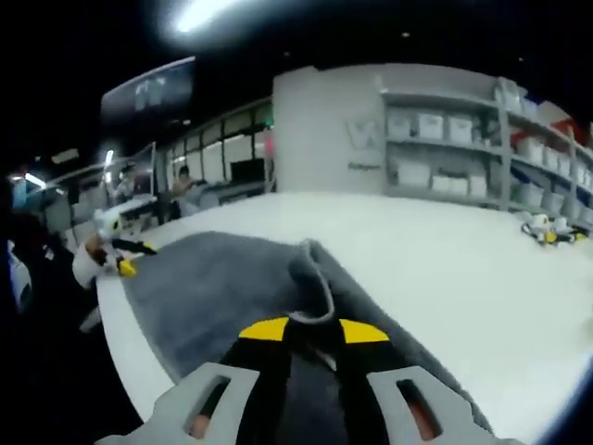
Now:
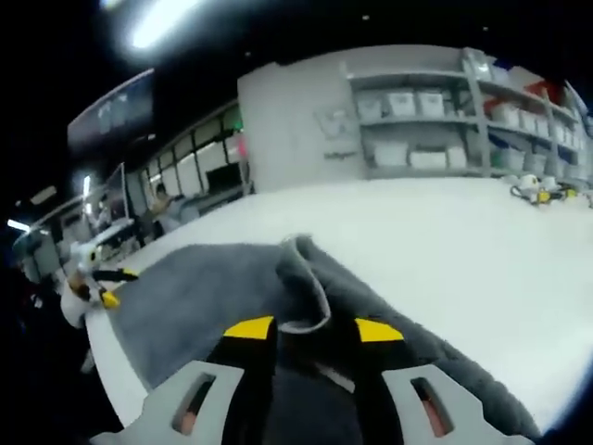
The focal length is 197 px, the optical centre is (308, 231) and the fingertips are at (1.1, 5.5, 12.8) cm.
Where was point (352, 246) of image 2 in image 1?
[360, 256]
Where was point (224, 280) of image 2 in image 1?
[239, 268]
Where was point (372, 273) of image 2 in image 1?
[374, 283]
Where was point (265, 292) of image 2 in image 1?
[277, 284]
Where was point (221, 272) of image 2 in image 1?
[237, 260]
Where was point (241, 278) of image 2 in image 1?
[255, 269]
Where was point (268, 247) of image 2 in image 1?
[282, 245]
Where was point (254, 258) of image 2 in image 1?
[268, 252]
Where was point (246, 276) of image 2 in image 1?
[260, 268]
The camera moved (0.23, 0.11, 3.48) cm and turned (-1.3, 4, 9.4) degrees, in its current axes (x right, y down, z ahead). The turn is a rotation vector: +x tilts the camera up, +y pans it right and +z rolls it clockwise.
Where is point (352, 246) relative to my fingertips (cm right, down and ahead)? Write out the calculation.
Match in image 1: (360, 256)
Lens distortion: small
Corrected for the turn = (360, 256) rotated by (1.3, -4, -9.4) degrees = (348, 244)
Disparity in x = 348 − 352 = -4 px, too small to triangulate
Depth by eye ≈ 34.1 cm
Right of the camera = (x − centre x) × depth ÷ focal length = (352 − 308) × 34.1 ÷ 197 = 7.6 cm
Down from the camera = (y − centre y) × depth ÷ focal length = (246 − 231) × 34.1 ÷ 197 = 2.6 cm
From the fingertips = (right, down, depth) − fingertips = (7.6, 2.6, 34.1) − (1.1, 5.5, 12.8) = (6.5, -2.9, 21.3) cm
If I closed now, would that point be between the fingertips? no
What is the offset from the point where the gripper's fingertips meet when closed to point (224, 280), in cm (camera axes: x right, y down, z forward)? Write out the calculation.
Match in image 1: (239, 268)
Lens distortion: small
Corrected for the turn = (239, 268) rotated by (1.3, -4, -9.4) degrees = (230, 276)
Disparity in x = 230 − 224 = 6 px, too small to triangulate
Depth by eye ≈ 28.9 cm
Right of the camera ≈ -13.5 cm
Down from the camera ≈ 7.9 cm
From the fingertips = (right, down, depth) − fingertips = (-13.5, 7.9, 28.9) − (1.1, 5.5, 12.8) = (-14.6, 2.4, 16.1) cm
If I closed now, would that point be between the fingertips? no
